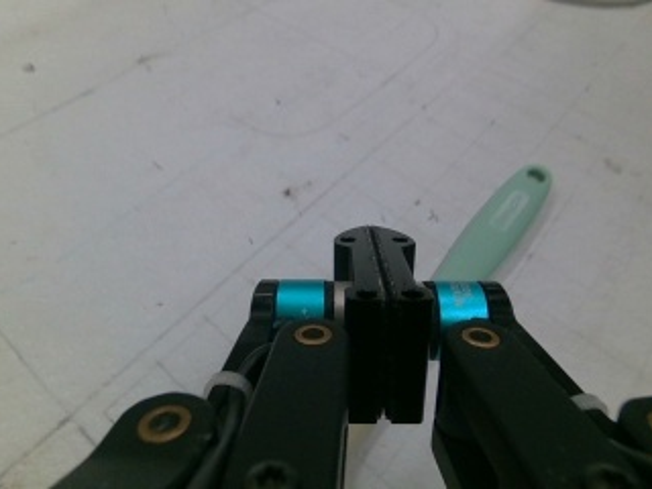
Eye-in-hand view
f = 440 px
Between the point at x=402, y=92 and the mint-green handle at x=496, y=216, which is nearer the lens?
(a) the mint-green handle at x=496, y=216
(b) the point at x=402, y=92
a
the depth at the point at x=74, y=445?
(a) 293 millimetres
(b) 124 millimetres
(c) 451 millimetres
(d) 190 millimetres
b
Can you tell how far the point at x=88, y=249 is from the camera?
(a) 112 millimetres
(b) 234 millimetres
(c) 339 millimetres
(d) 162 millimetres
d
depth of the point at x=559, y=337
(a) 488 millimetres
(b) 84 millimetres
(c) 151 millimetres
(d) 271 millimetres
c
What distance separates the point at x=276, y=168 from the camera?
(a) 87 millimetres
(b) 191 millimetres
b
Distance between the point at x=577, y=80 and the mint-green handle at x=496, y=216 please
(a) 63 millimetres
(b) 124 millimetres
b
how far away is the point at x=402, y=92 from the point at x=74, y=445
(a) 202 millimetres
(b) 97 millimetres
a
Camera-to-point at x=577, y=80 range?
(a) 110 millimetres
(b) 525 millimetres
(c) 240 millimetres
(d) 1149 millimetres
c
